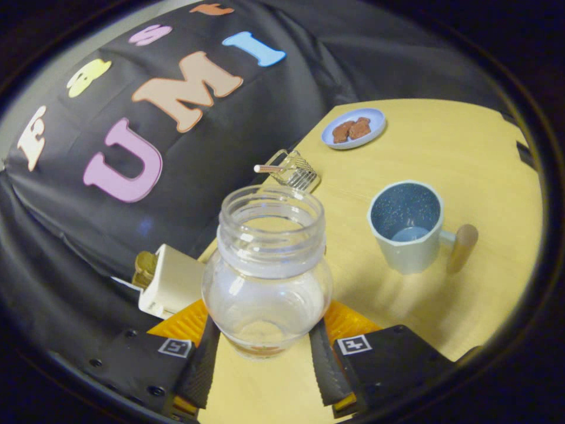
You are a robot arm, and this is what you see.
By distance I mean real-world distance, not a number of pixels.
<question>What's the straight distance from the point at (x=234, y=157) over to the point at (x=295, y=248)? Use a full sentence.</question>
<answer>The point at (x=234, y=157) and the point at (x=295, y=248) are 27.2 in apart.</answer>
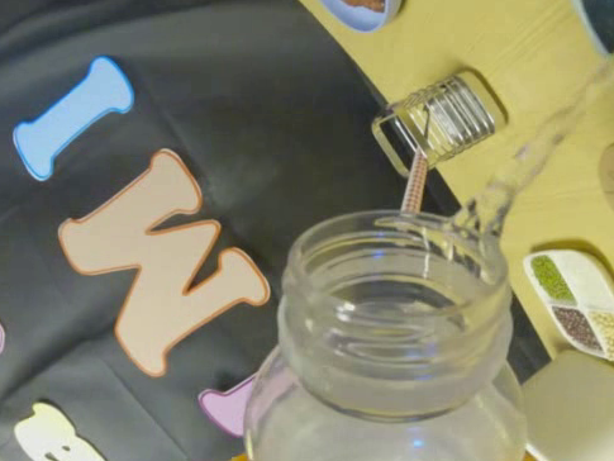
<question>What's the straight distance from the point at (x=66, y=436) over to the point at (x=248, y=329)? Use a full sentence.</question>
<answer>The point at (x=66, y=436) and the point at (x=248, y=329) are 22.7 in apart.</answer>
